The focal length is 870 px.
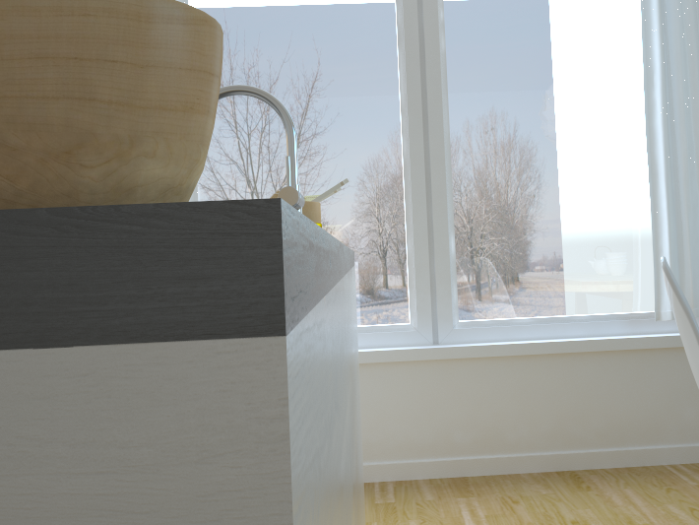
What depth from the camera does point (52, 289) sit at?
255 millimetres

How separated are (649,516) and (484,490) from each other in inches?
26.8

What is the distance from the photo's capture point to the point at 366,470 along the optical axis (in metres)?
3.68

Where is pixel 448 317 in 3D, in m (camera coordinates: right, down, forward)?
(0.43, 0.24, 3.74)

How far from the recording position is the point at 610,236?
12.3 ft

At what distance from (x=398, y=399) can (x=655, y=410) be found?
1.09 meters

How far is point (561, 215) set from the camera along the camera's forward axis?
12.3 feet

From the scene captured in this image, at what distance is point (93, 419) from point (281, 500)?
0.06m

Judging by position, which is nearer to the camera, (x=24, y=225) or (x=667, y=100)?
(x=24, y=225)

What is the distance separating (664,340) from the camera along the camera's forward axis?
3.61 meters

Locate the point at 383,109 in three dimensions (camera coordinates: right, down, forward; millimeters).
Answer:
(148, -666, 3769)

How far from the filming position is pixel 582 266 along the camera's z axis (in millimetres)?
3760

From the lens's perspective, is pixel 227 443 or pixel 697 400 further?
pixel 697 400

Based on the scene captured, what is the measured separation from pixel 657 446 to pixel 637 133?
1352mm

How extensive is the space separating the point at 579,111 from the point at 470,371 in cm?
123

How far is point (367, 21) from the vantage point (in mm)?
3768

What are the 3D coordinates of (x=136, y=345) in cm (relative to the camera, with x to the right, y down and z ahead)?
(-6, 2, 25)

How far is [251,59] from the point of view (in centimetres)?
378

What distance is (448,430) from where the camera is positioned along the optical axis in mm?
3680

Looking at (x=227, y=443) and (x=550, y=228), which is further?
(x=550, y=228)

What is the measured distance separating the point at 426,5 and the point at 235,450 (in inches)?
145
